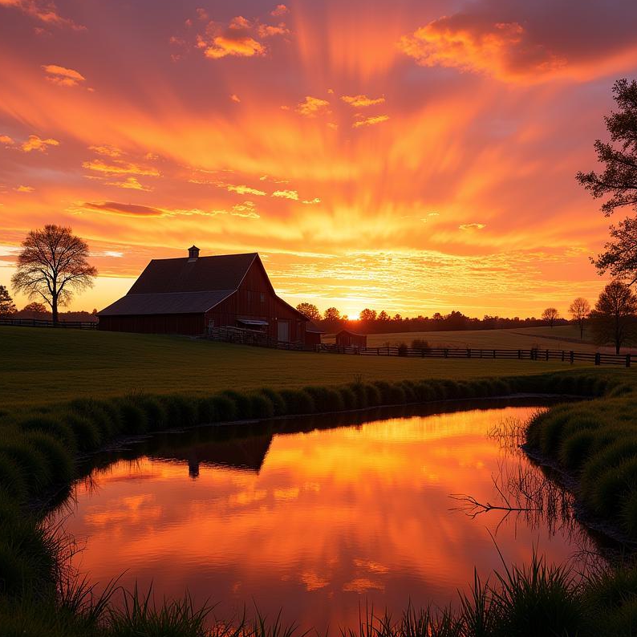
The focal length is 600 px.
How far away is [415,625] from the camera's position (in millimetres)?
5518

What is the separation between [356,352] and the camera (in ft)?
224

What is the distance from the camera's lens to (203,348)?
168 feet

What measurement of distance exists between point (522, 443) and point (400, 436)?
4.12 metres

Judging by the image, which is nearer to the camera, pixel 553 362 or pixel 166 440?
pixel 166 440

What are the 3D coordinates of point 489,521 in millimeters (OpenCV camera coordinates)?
(3152, 3732, 10696)

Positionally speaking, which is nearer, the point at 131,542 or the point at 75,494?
the point at 131,542

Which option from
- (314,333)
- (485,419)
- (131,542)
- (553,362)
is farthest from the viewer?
(314,333)

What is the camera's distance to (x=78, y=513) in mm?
11285

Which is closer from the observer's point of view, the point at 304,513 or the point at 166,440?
the point at 304,513

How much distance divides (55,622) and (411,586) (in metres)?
4.35

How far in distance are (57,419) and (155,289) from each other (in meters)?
55.0

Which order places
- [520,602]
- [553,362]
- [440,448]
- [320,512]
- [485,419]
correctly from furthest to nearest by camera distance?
[553,362]
[485,419]
[440,448]
[320,512]
[520,602]

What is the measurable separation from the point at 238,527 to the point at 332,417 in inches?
585

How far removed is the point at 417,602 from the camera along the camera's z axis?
7.17 metres

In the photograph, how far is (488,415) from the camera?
26.3 meters

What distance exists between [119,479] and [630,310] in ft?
251

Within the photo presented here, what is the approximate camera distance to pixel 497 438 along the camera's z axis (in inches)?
771

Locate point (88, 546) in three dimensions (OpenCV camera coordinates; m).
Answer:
(-3.59, 3.58, 9.41)

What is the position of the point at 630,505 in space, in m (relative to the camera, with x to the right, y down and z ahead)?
(4.93, 2.95, 9.08)

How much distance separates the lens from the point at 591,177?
1389 inches

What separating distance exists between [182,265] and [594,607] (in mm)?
67880

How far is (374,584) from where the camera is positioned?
25.6 ft
